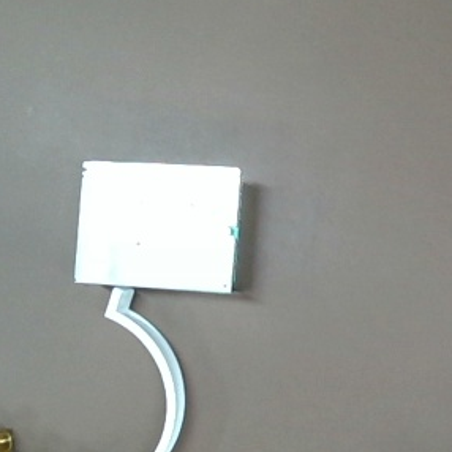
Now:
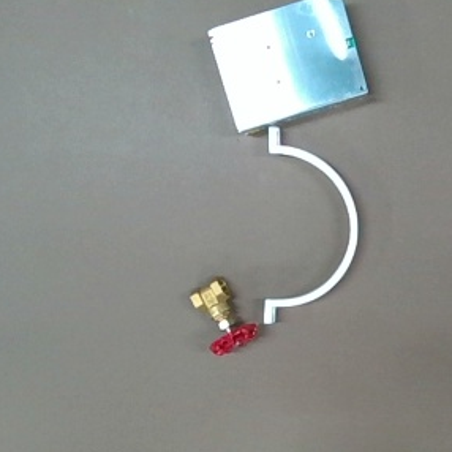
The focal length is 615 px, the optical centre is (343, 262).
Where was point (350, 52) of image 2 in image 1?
[230, 240]
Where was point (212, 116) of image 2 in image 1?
[69, 248]
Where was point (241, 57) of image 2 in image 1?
[109, 202]
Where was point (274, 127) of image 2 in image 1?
[120, 289]
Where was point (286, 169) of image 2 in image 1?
[125, 339]
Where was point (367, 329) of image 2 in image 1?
out of view
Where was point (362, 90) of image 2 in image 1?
[225, 288]
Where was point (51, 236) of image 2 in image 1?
out of view
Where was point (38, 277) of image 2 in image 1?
out of view
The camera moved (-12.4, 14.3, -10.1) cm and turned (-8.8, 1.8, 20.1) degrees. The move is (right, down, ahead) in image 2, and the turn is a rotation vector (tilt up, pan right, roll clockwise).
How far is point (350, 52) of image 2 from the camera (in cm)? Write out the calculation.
In image 1: (230, 240)
Lens distortion: small
Without the rotation = (230, 240) rotated by (8.8, -1.8, -20.1) degrees = (191, 190)
Shift in x = 191 - 350 = -159 px
Pixels from centre = 191 - 343 = -152 px
Depth = (focal length * move right - pixels from centre * move ahead) / shift = (615 * (-12.4) - (-152) * (-10.1)) / (-159) = (-7626 - 1535.2) / (-159) = -9161.2 / (-159) = 57.6 cm
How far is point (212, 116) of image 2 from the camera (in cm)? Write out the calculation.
In image 1: (69, 248)
Lens distortion: small
Without the rotation = (69, 248) rotated by (8.8, -1.8, -20.1) degrees = (41, 255)
Shift in x = 41 - 212 = -171 px
Pixels from centre = 41 - 343 = -302 px
Depth = (focal length * move right - pixels from centre * move ahead) / shift = (615 * (-12.4) - (-302) * (-10.1)) / (-171) = (-7626 - 3050.2) / (-171) = -10676.2 / (-171) = 62.4 cm
